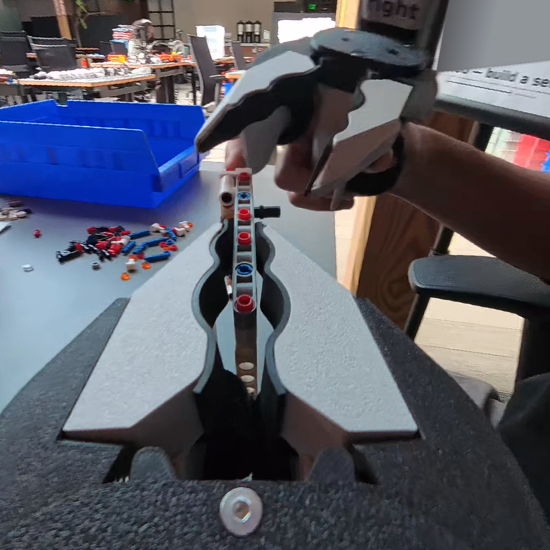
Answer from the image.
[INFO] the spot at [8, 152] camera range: 16.9 inches
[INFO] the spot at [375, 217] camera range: 32.3 inches
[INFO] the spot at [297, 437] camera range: 2.9 inches
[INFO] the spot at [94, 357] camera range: 3.0 inches
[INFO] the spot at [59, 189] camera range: 17.8 inches
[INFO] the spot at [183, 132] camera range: 22.8 inches
